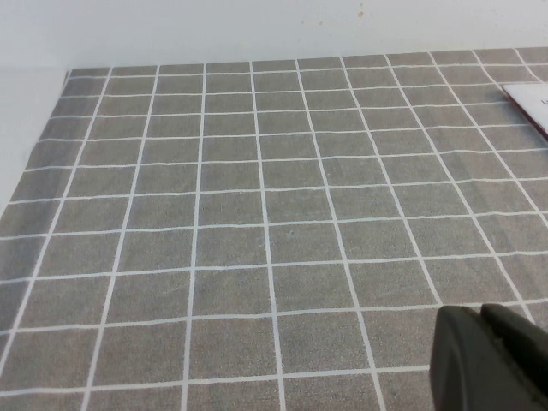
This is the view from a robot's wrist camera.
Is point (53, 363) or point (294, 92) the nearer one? point (53, 363)
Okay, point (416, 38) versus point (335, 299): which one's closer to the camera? point (335, 299)
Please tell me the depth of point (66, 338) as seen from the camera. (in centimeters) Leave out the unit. 29.8
